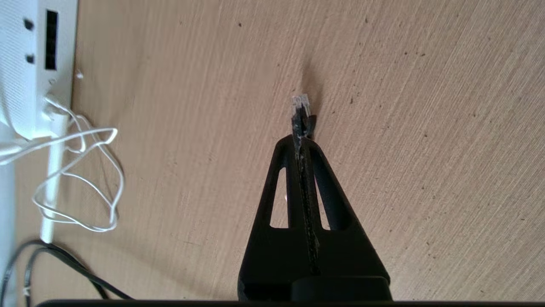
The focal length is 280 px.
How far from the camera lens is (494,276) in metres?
0.17

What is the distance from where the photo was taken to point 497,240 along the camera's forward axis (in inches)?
6.41

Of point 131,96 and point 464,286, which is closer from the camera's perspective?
point 464,286

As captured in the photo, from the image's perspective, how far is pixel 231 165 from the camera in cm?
22.2

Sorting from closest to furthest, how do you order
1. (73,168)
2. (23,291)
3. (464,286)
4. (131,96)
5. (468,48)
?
(468,48)
(464,286)
(131,96)
(73,168)
(23,291)

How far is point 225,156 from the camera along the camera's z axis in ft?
0.73

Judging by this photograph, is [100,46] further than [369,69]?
Yes

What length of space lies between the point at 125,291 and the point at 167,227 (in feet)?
0.40

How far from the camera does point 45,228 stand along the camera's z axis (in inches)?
13.55

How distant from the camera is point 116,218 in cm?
29.3

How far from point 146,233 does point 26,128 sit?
0.542 feet

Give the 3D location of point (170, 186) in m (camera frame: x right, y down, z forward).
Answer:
(-0.094, 0.026, 0.254)

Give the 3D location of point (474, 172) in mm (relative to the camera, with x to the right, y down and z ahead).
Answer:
(117, 8, 158)

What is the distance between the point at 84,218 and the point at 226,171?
209mm

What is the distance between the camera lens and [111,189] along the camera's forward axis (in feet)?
0.94

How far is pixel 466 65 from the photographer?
14.7cm

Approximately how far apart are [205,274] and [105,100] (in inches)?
7.55

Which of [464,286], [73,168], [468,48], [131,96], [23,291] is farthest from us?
[23,291]

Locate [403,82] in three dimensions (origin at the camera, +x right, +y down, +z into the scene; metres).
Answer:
(0.077, -0.044, 0.161)

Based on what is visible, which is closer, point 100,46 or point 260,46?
point 260,46

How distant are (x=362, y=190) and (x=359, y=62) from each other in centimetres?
8.2

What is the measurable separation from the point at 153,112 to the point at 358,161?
177mm

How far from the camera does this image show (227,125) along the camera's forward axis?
0.22 m
